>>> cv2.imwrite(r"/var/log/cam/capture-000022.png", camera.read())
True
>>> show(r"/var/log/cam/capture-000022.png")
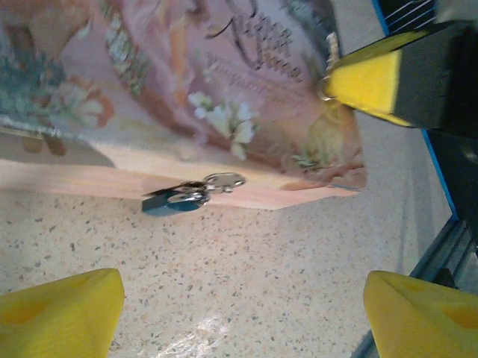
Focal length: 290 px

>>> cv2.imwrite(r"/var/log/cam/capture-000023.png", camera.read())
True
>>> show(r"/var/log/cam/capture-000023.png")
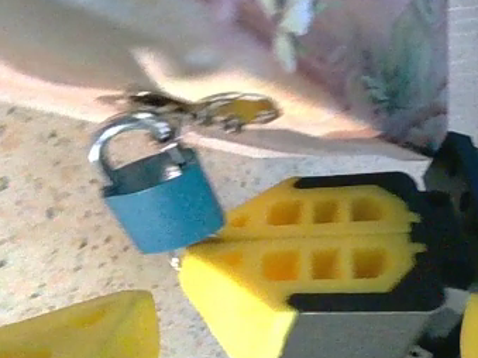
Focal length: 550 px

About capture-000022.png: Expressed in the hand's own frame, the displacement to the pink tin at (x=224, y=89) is 1.0 centimeters left, 4.7 centimeters up and 7.8 centimeters forward.
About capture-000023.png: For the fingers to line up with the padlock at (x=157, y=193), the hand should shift 3.7 centimeters left.
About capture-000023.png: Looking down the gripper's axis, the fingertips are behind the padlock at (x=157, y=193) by 4.1 centimeters.
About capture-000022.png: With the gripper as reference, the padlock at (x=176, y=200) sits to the left.
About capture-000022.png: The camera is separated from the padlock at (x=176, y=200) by 15.3 centimeters.
